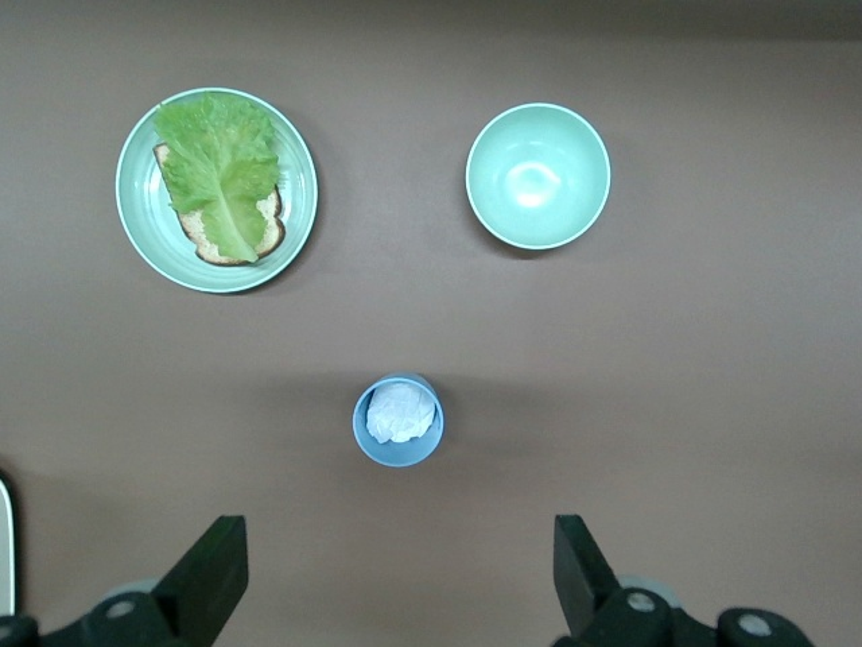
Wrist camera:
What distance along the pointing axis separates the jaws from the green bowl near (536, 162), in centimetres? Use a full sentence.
The along-axis distance from the fingertips to the green bowl near (536, 162) works out to 38.2 centimetres.
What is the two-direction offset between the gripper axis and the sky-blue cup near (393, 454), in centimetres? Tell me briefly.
Move the gripper 2.9 centimetres left and 8.4 centimetres down.
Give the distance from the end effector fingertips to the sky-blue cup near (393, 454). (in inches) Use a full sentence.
The distance separating the sky-blue cup near (393, 454) from the fingertips is 13.0 inches.
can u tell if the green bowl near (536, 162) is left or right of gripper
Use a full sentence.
The side of the gripper that the green bowl near (536, 162) is on is the right.
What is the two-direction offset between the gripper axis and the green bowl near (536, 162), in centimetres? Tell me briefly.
Go 11.2 centimetres right and 19.8 centimetres up.
